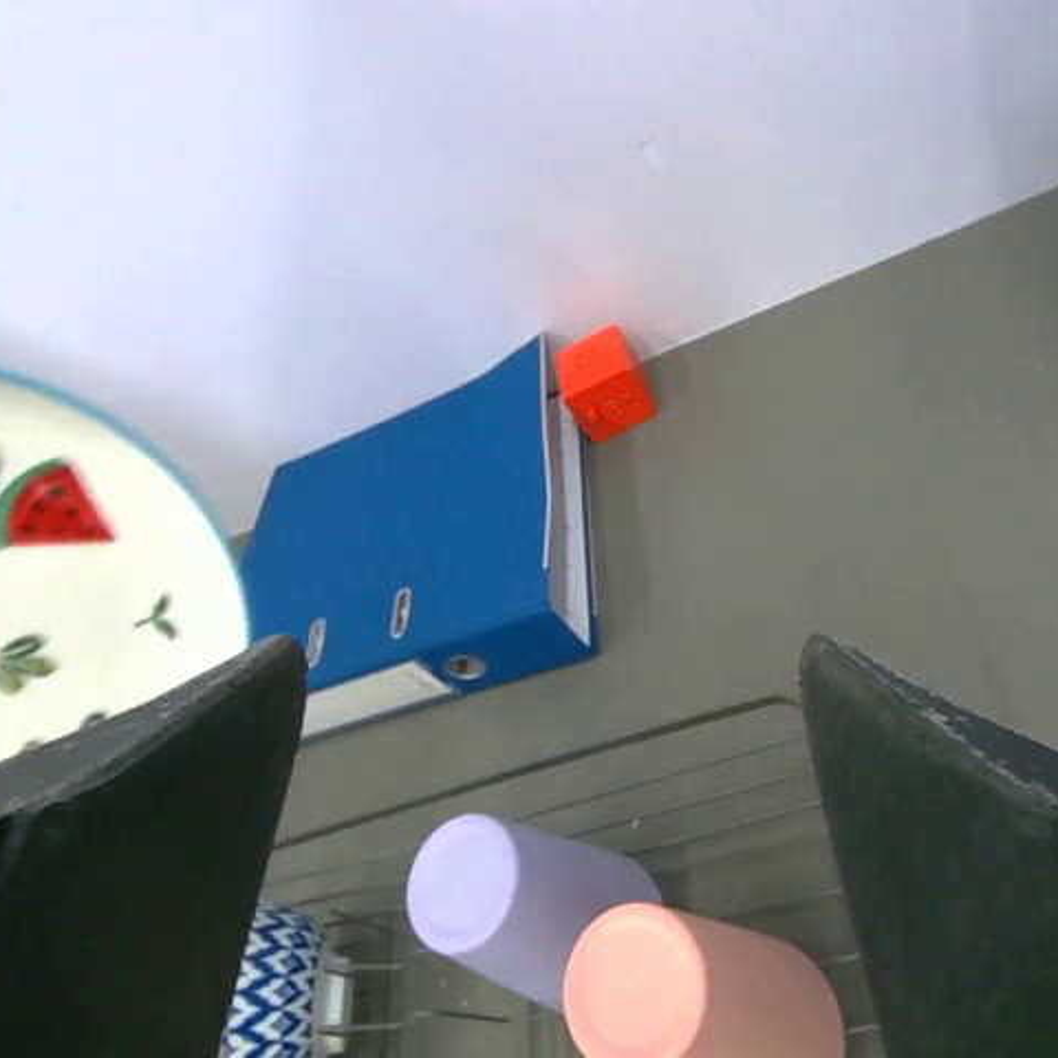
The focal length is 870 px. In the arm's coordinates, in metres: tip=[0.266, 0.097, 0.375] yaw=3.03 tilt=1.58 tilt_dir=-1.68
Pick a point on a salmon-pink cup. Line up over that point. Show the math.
Salmon-pink cup: at (664, 981)
Going straight down, the gripper lands at: (952, 1033)
Gap right in the image ≈ -0.074 m
Gap up in the image ≈ 0.000 m
Image right, in the arm's axes = (cos(yaw), sin(yaw)) = (cos(3.03), sin(3.03)) = (-0.994, 0.111)
Image up, in the arm's axes = (-sin(yaw), cos(yaw)) = (-0.111, -0.994)
Move = gap right · image right + gap up · image up = -0.074 · (-0.994, 0.111) + 0.000 · (-0.111, -0.994) = (0.074, -0.008) m
Goal = tip + move = (0.266, 0.097) + (0.074, -0.008) = (0.340, 0.089) m
Distance to move = √(0.074² + (-0.008)²) = 0.074 m
Lined up already (within 0.02 m)? 0.074 ≥ 0.02, so no
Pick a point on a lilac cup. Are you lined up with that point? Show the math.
Lilac cup: at (501, 893)
Going straight down, the gripper lands at: (952, 1033)
Gap right in the image ≈ -0.147 m
Gap up in the image ≈ 0.042 m
Image right, in the arm's axes = (cos(yaw), sin(yaw)) = (cos(3.03), sin(3.03)) = (-0.994, 0.111)
Image up, in the arm's axes = (-sin(yaw), cos(yaw)) = (-0.111, -0.994)
Move = gap right · image right + gap up · image up = -0.147 · (-0.994, 0.111) + 0.042 · (-0.111, -0.994) = (0.141, -0.058) m
Goal = tip + move = (0.266, 0.097) + (0.141, -0.058) = (0.407, 0.039) m
Distance to move = √(0.141² + (-0.058)²) = 0.152 m
Lined up (within 0.02 m)? 0.152 ≥ 0.02, so no
